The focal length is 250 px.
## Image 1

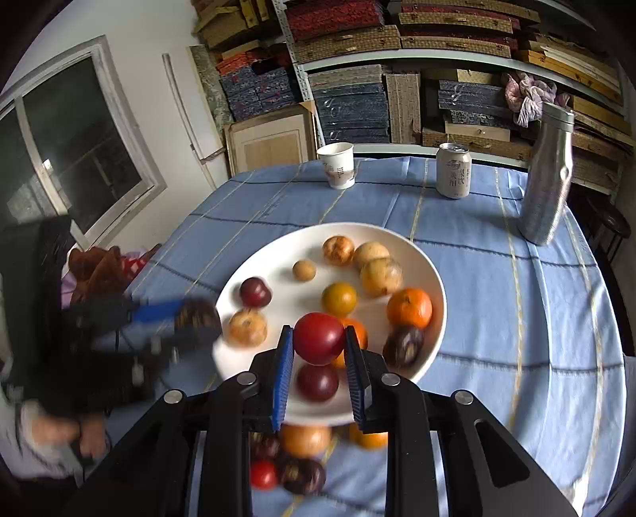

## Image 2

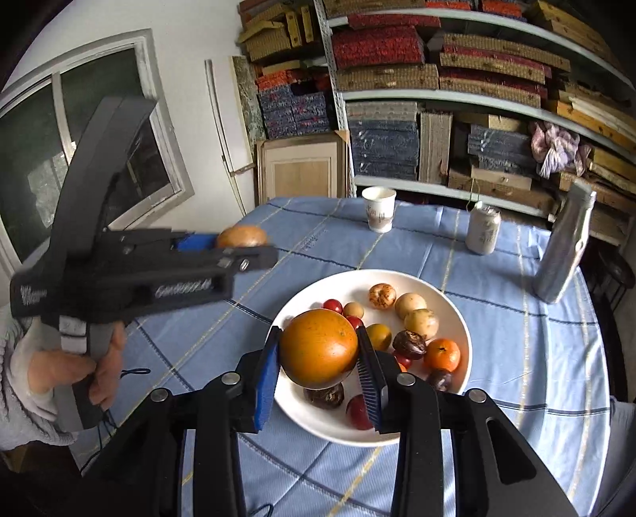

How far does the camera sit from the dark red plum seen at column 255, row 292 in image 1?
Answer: 10.7 inches
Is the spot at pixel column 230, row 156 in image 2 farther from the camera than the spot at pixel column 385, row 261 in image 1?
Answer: yep
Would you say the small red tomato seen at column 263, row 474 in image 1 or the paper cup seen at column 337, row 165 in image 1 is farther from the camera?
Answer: the paper cup
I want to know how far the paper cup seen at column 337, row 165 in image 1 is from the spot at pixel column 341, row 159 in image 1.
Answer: 0.6 inches
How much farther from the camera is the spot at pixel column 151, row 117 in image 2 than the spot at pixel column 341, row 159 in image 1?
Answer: 19.2 inches
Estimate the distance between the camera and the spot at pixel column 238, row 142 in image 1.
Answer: 52.8 inches
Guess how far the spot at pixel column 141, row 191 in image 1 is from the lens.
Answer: 43.2 inches
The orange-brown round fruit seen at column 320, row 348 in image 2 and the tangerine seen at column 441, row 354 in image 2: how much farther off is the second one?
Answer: 5.4 inches
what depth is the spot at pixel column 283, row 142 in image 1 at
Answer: 48.9 inches
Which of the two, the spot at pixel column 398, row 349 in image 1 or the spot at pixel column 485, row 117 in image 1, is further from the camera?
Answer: the spot at pixel column 485, row 117 in image 1
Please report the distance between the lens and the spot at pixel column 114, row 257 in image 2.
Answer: 3.1 inches
